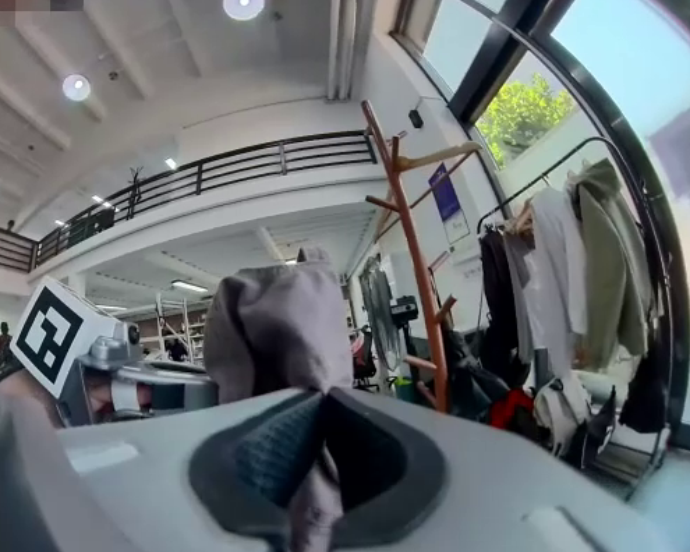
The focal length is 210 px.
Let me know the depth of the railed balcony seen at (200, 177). Maybe 246.9 centimetres.
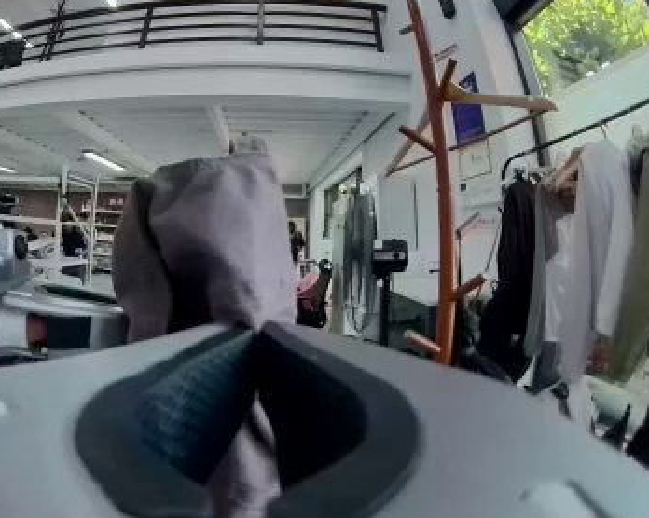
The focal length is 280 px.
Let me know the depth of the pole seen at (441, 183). Maybe 52.8 centimetres.
